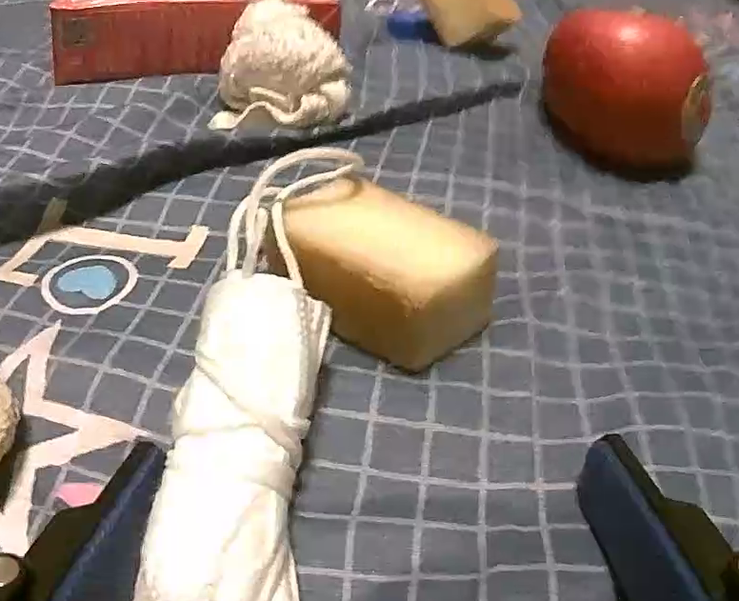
* **the surface at (466,148) depth estimate:** 21.7 centimeters.
* **closer to viewer the surface at (17,113) vs the surface at (91,517):** The surface at (91,517).
* **estimated 3D distance, the surface at (17,113) to the surface at (115,454):** 16.7 centimeters.
* **the surface at (207,133) observed depth:** 19.3 centimeters.
* **depth of the surface at (71,100):** 20.8 centimeters.
